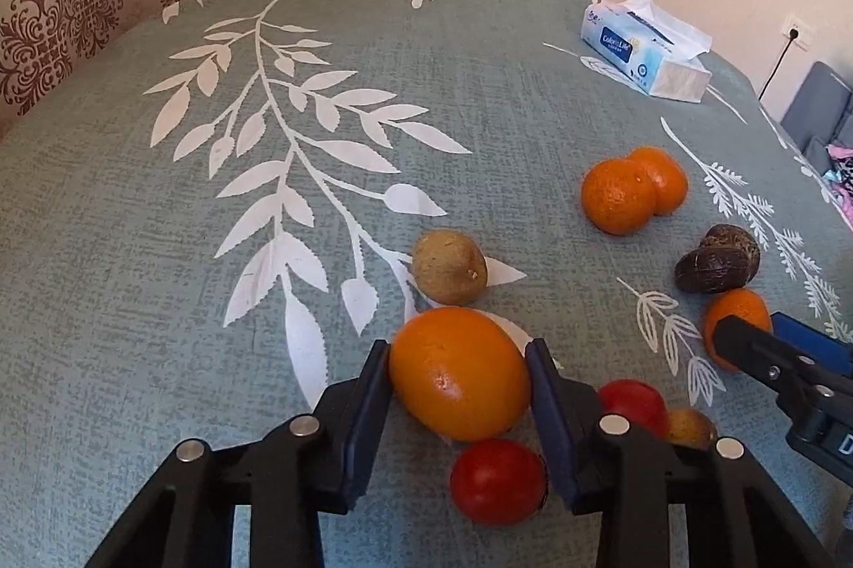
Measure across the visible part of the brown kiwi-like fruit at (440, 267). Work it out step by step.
Actual size: about 2.7 cm
Endpoints: (412, 267), (486, 267)
Size in pixels = 486 - 412 = 74 px
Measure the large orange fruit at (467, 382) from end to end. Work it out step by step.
Actual size: about 4.2 cm
Endpoints: (407, 322), (511, 426)
Size in pixels = sqrt((511 - 407)^2 + (426 - 322)^2) = 147 px
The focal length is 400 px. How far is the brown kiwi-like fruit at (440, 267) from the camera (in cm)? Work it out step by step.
Depth = focal length * actual size / size in pixels = 400 * 2.7 / 74 = 14.6 cm
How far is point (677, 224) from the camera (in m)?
0.21
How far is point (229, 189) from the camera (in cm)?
15.9
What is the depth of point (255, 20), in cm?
26.1
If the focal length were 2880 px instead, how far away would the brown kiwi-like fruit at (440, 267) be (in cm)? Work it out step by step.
Depth = focal length * actual size / size in pixels = 2880 * 2.7 / 74 = 105.1 cm
